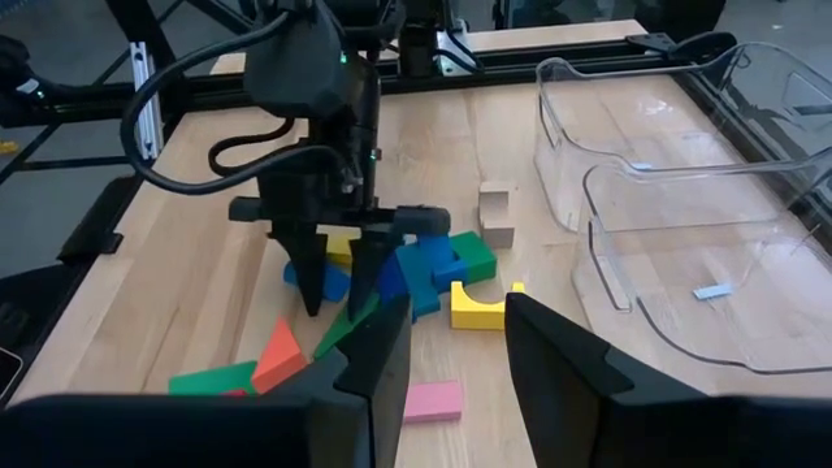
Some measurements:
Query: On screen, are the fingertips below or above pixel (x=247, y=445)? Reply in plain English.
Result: The fingertips appear above pixel (x=247, y=445) in the image.
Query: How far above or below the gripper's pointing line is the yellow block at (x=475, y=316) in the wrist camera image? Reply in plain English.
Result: Around 0.126m down, I think.
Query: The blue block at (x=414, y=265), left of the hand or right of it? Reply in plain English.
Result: Going by the photo, left.
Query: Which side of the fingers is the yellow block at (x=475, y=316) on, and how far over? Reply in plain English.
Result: Close to 0.033m right.
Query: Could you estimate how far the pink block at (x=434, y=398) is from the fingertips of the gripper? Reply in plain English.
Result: It's 0.227m.
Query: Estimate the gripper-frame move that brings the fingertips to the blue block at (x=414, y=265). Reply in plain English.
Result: Move the gripper 0.017m left, 0.108m down and 0.261m forward.
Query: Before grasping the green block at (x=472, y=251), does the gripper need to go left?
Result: No.
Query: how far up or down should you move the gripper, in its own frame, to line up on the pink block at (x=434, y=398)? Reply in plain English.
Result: Move the gripper 0.166m down.
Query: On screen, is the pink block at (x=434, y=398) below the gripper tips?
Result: Yes.
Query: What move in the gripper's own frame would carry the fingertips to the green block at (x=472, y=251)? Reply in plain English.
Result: Shift 0.037m right, 0.095m down and 0.264m forward.
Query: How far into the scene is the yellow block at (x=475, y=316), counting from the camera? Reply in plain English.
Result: Approximately 0.344m.
